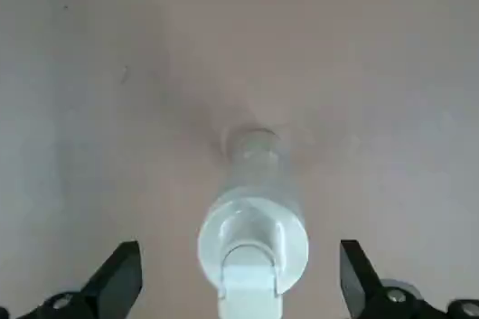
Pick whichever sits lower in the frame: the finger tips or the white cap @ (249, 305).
The white cap @ (249, 305) is lower in the frame.
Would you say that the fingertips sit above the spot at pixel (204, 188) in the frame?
No.
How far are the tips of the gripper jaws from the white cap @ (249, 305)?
About 2.8cm from the white cap @ (249, 305).
